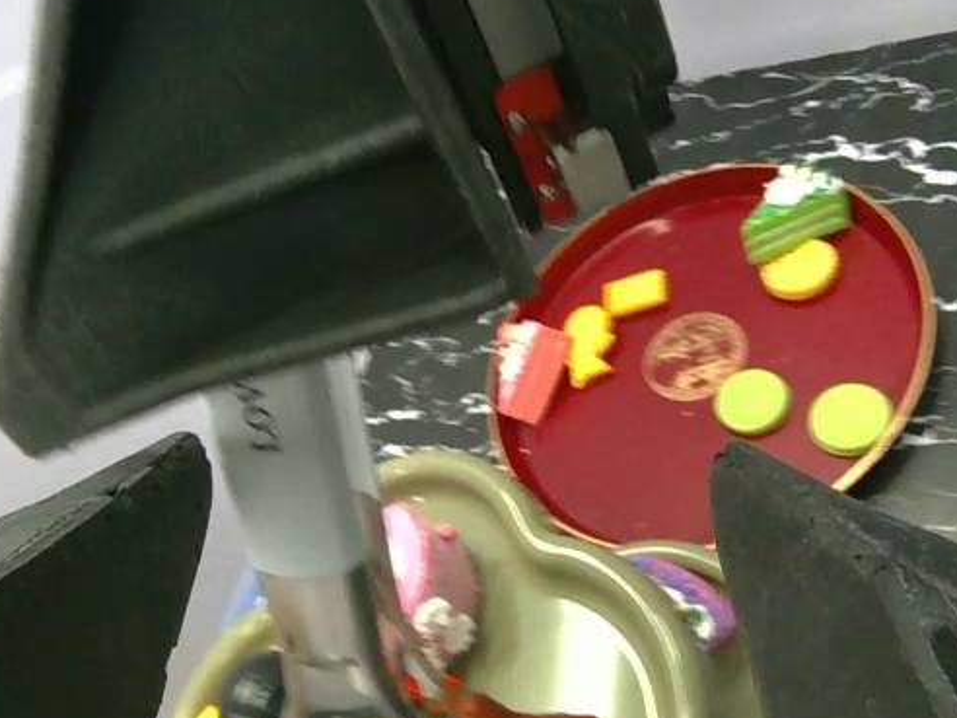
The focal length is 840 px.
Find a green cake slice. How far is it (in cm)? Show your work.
Position in the image: (804, 211)
Endpoints: (742, 227), (844, 184)
Size in the image = sqrt((844 - 742)^2 + (227 - 184)^2) = 111 px
Physical size ≈ 7.0 cm
Distance = focal length * physical size / size in the image = 840 * 7.0 / 111 = 53.0 cm
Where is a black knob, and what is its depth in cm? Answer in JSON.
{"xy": [253, 687], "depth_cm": 22.0}
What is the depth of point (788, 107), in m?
0.663
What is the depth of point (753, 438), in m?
0.527
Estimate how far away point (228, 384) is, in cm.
11.6
